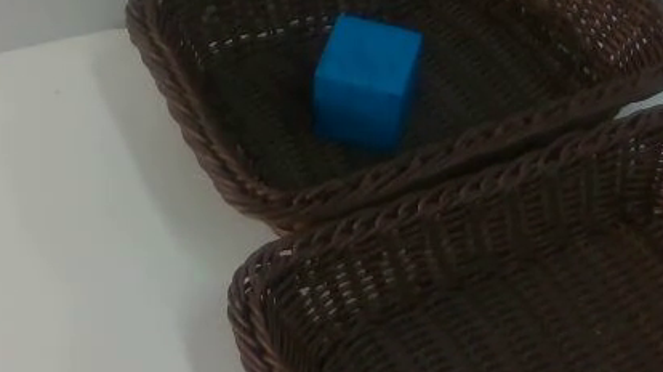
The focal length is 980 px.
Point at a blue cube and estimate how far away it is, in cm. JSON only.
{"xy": [365, 79], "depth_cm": 52.5}
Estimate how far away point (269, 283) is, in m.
0.454
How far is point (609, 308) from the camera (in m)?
0.513
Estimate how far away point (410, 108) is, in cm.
58.8
